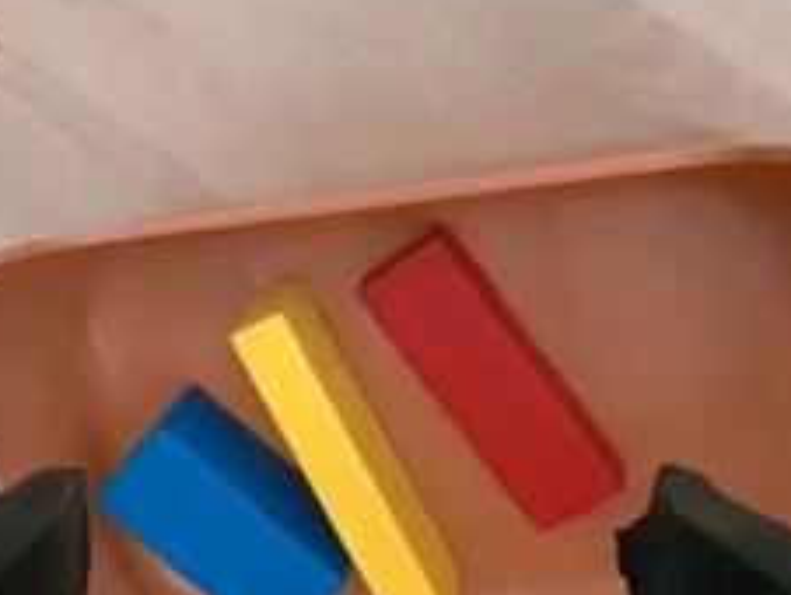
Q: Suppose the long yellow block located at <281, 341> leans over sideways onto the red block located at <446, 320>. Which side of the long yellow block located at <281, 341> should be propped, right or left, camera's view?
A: right
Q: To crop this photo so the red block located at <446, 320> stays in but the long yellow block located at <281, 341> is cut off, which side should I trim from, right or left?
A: left
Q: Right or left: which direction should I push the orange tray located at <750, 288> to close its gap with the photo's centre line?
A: left
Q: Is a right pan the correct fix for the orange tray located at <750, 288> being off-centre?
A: yes
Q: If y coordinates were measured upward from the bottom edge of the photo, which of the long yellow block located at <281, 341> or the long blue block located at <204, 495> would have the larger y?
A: the long yellow block
